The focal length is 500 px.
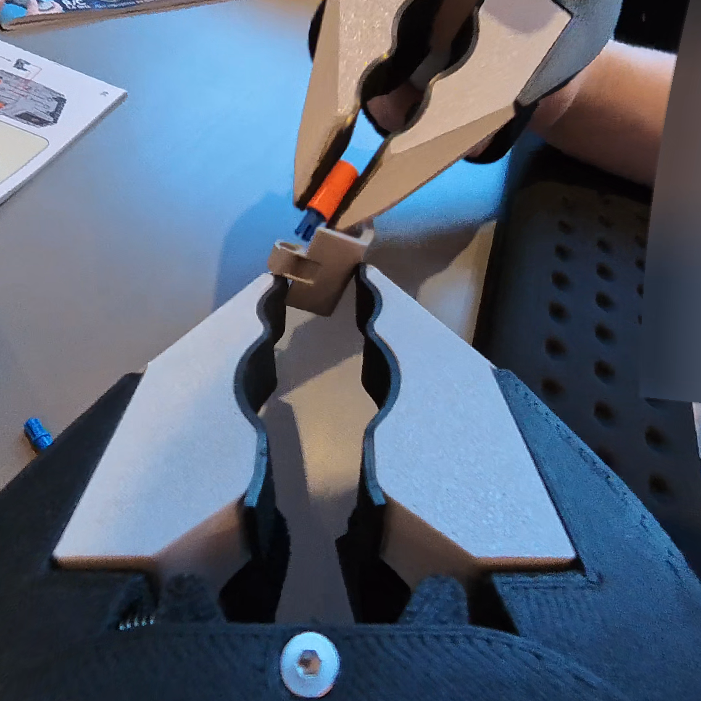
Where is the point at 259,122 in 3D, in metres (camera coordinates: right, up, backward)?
(-0.054, 0.135, -0.279)

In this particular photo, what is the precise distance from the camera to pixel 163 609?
59 millimetres

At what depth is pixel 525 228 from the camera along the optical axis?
0.26 meters

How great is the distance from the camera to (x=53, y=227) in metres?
0.21

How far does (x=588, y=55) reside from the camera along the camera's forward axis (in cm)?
15.0

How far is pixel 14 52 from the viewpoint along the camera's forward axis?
251 mm

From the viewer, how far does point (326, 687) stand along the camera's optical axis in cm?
5.3

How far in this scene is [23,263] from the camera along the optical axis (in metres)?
0.19

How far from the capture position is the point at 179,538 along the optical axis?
0.07 meters

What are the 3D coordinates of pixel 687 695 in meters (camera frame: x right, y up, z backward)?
(0.034, -0.035, -0.056)

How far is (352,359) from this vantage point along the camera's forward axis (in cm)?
21.6
